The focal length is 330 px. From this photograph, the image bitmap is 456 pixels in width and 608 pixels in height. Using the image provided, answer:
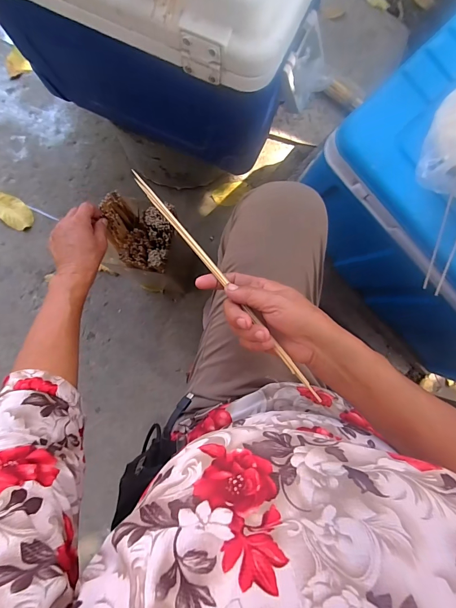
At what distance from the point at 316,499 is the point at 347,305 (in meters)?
0.645

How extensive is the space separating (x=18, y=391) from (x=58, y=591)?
193mm

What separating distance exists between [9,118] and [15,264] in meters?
0.405

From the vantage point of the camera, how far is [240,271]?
15.92 inches

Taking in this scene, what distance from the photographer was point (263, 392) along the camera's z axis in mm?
407

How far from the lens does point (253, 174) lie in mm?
894

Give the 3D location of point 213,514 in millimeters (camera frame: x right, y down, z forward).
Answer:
(-9, 137, 211)

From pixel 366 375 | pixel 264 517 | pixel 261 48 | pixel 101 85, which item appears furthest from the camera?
pixel 101 85

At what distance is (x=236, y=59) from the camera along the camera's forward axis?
1.282 ft

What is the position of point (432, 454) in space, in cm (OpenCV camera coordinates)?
(18.5, 13.7, 29.5)

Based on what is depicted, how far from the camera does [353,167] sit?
434mm

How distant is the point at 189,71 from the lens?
1.416ft

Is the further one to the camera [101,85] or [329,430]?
[101,85]

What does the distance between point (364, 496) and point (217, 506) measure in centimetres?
10.1

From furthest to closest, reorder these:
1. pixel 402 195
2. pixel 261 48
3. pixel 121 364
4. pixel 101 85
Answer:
pixel 121 364, pixel 101 85, pixel 402 195, pixel 261 48

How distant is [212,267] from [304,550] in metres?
0.257

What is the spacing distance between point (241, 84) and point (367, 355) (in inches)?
14.77

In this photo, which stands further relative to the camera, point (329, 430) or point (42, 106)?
point (42, 106)

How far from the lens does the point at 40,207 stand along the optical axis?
881 millimetres

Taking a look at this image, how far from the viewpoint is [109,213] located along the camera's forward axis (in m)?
0.519

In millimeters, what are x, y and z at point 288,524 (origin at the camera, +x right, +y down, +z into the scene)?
(37, 135, 199)

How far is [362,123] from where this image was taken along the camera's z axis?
42.1 cm
